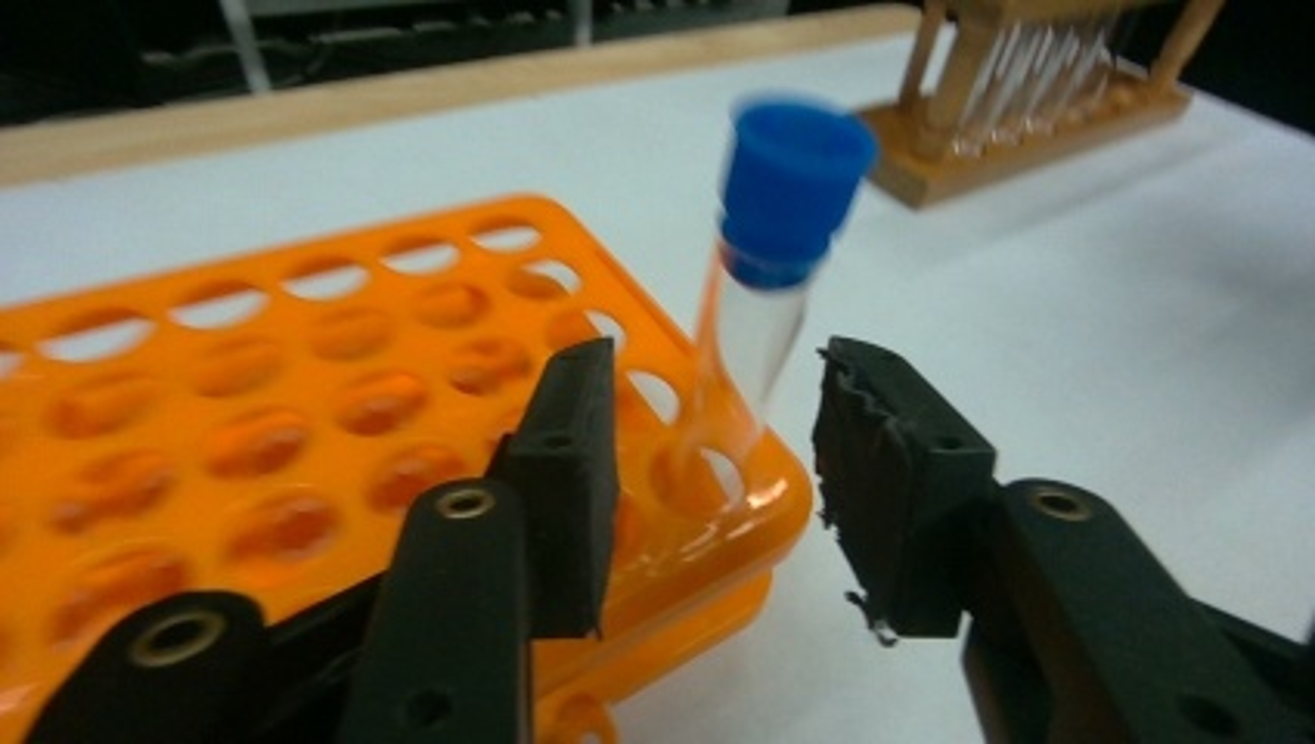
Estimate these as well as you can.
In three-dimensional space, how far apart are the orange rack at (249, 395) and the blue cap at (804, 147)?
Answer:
0.114 m
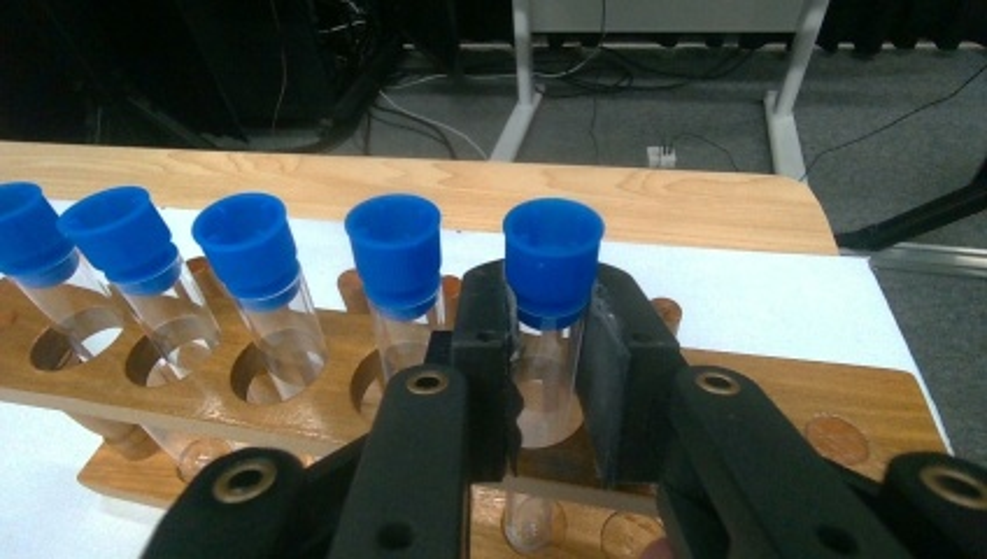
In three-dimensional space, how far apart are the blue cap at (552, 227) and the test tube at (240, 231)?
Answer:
0.058 m
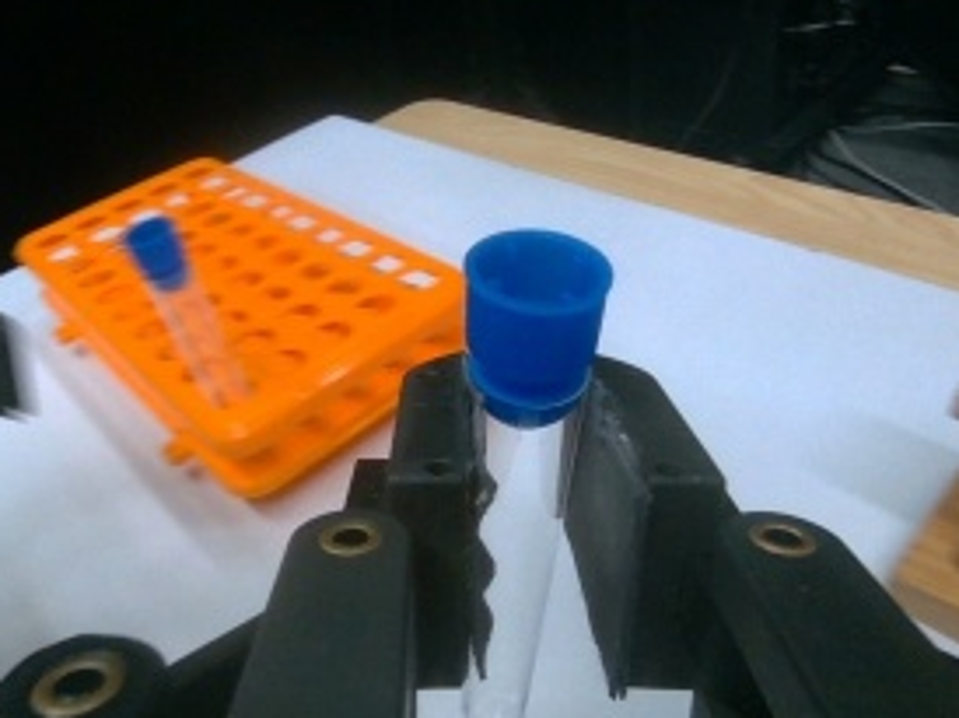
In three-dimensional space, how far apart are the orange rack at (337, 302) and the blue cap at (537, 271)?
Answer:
0.241 m
